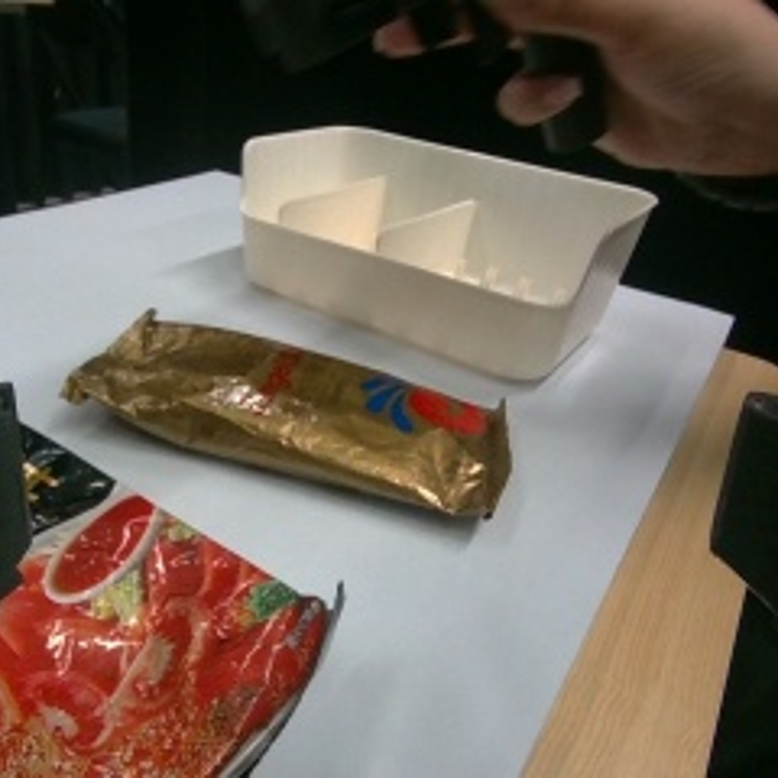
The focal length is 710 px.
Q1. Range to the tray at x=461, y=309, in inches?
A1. Around 15.2 inches.

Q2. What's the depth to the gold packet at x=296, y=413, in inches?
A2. 12.0 inches from the camera.

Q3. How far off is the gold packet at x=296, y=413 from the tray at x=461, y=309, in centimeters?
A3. Somewhere around 13.1 centimeters.

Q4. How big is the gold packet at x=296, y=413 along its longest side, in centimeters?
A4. 19.4 centimeters, roughly.

